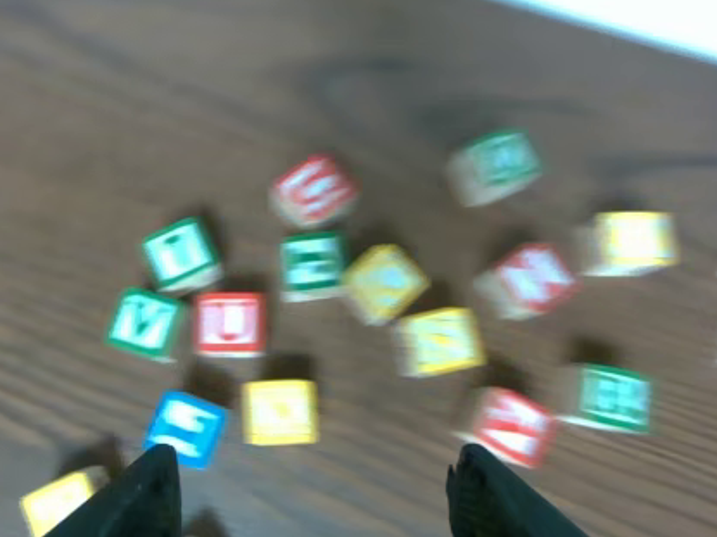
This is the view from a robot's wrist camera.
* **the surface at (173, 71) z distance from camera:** 13.3 inches
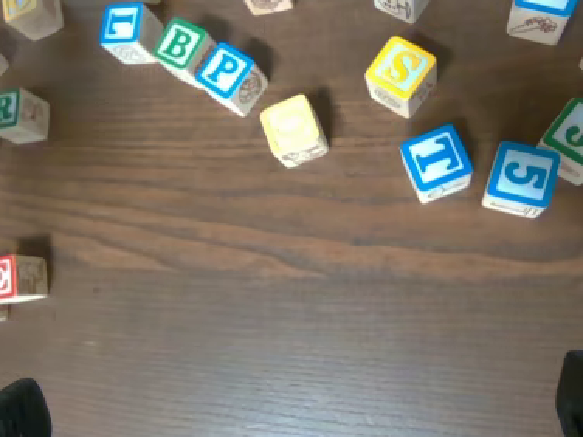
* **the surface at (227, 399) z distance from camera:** 12.1 inches
